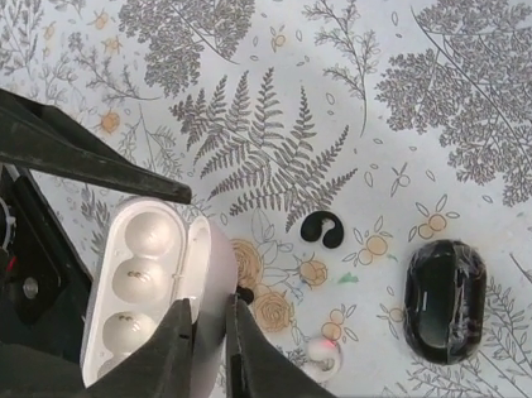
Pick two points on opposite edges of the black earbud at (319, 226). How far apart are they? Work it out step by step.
Real size ≈ 2.5 cm
Edge pixels: (304, 221), (342, 235)
Size in the image = √((342 − 304)² + (235 − 221)²) = 40 px
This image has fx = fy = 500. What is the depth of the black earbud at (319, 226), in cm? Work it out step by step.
Distance = focal length × real size ÷ size in the image = 500 × 2.5 ÷ 40 = 31.2 cm
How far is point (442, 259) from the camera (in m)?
0.26
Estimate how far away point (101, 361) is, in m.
0.15
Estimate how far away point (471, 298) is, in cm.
25.4
